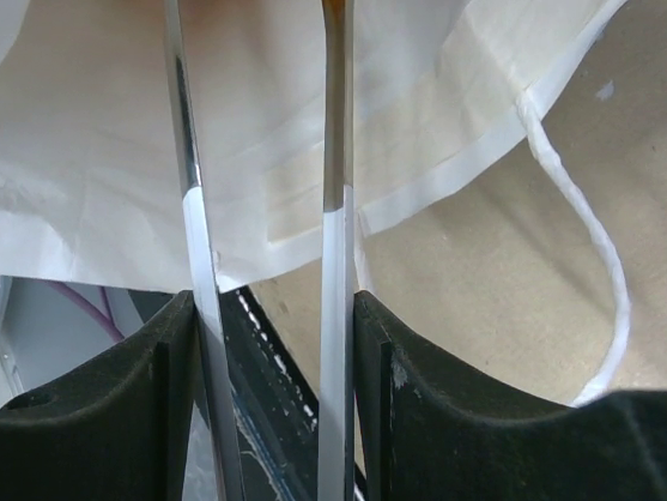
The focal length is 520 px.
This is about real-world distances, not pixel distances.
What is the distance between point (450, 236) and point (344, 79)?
0.125 meters

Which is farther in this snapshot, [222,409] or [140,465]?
[222,409]

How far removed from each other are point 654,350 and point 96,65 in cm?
26.6

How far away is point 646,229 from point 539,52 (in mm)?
91

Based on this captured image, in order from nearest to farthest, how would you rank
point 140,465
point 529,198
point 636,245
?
point 140,465, point 636,245, point 529,198

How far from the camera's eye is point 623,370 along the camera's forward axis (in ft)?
0.712

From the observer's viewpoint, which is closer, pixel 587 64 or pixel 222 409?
pixel 222 409

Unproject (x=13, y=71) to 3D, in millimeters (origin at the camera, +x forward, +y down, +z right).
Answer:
(202, -75, -134)

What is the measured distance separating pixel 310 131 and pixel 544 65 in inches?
4.31

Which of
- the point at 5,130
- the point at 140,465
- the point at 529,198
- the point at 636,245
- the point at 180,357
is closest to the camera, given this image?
the point at 140,465

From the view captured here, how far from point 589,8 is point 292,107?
0.134 m

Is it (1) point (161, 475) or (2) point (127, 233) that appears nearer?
(1) point (161, 475)

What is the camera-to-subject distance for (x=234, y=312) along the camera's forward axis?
37.5 cm

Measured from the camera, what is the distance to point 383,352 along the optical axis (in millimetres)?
101

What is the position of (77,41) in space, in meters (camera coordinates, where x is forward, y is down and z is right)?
(0.231, -0.099, -0.121)

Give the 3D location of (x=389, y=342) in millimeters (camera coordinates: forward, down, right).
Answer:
(103, 18, 11)

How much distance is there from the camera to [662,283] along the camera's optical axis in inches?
8.04

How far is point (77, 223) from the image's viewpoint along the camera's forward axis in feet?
0.618

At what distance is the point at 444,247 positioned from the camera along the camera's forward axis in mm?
261

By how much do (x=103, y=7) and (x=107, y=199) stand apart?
0.118m

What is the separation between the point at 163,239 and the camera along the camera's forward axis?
20.3cm

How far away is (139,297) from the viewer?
459 mm

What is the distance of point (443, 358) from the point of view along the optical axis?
9.7cm
